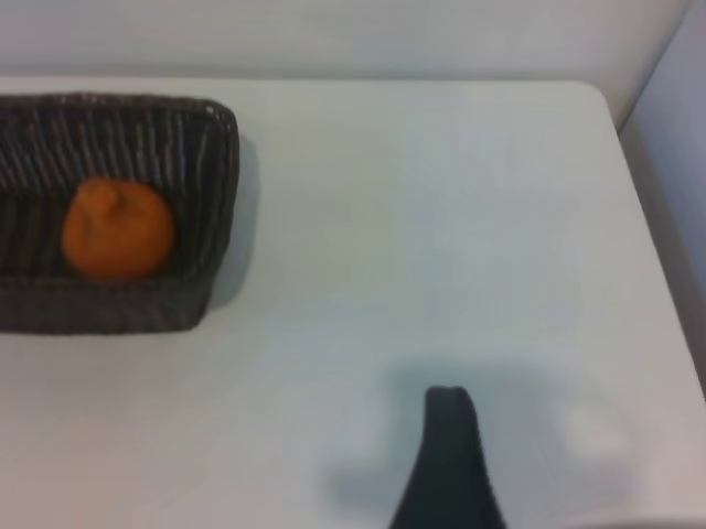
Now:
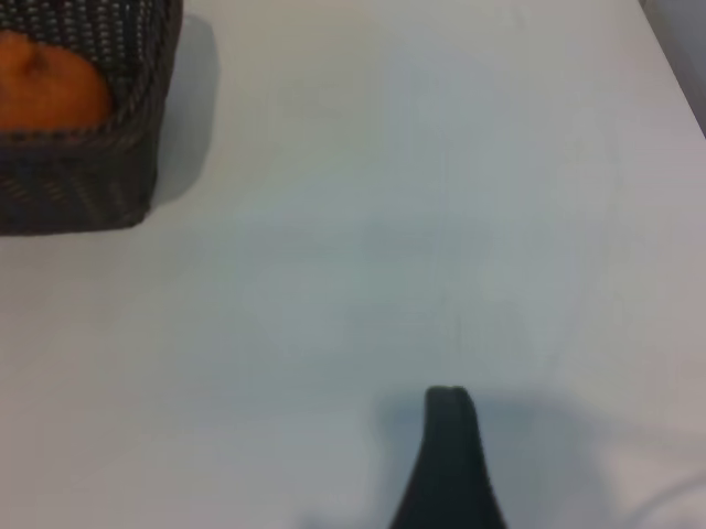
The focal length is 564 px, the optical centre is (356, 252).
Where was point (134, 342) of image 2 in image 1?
[190, 430]
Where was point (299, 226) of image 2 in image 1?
[321, 333]
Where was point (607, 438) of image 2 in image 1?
out of view
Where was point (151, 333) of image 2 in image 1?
[204, 423]
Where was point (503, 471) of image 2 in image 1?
out of view
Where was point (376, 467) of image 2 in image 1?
out of view
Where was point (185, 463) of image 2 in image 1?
out of view
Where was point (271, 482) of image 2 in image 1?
out of view
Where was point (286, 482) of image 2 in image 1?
out of view
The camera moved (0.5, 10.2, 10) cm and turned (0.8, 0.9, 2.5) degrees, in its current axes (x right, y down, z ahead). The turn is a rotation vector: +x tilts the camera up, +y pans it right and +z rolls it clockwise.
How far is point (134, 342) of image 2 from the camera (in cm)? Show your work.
Match in image 1: (190, 430)
Lens distortion: small
Without the rotation = (190, 430) rotated by (-0.8, -0.9, -2.5) degrees = (188, 447)
Shift in y = 447 − 342 = 105 px
Pixels from centre = 447 − 252 = 195 px
Depth = (focal length × move down − pixels from centre × move ahead) / shift = (564 × 10.2 − 195 × 10) / 105 = (5752.8 − 1950) / 105 = 3802.8 / 105 = 36.2 cm
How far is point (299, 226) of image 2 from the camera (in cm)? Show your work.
Match in image 1: (321, 333)
Lens distortion: small
Without the rotation = (321, 333) rotated by (-0.8, -0.9, -2.5) degrees = (316, 343)
Shift in y = 343 − 226 = 117 px
Pixels from centre = 343 − 252 = 91 px
Depth = (focal length × move down − pixels from centre × move ahead) / shift = (564 × 10.2 − 91 × 10) / 117 = (5752.8 − 910) / 117 = 4842.8 / 117 = 41.4 cm
